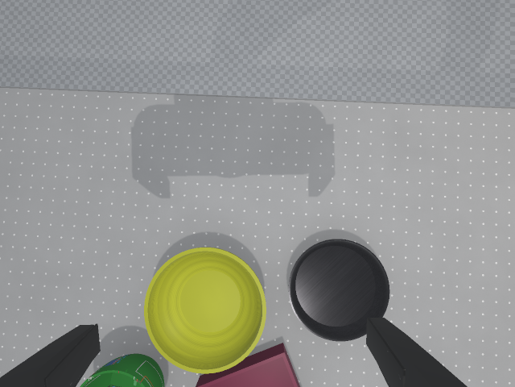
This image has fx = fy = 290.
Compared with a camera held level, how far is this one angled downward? 86 deg.
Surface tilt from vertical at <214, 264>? 61 deg.
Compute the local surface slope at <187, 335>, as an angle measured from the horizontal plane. 31 deg.
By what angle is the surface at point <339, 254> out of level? 0 deg.
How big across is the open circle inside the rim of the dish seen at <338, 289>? 7.7 cm.
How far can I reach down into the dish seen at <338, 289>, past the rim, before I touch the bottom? 1.2 cm.
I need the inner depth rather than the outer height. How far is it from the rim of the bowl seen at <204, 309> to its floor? 2.2 cm.
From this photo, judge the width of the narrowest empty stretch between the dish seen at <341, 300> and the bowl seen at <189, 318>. 1.9 cm.
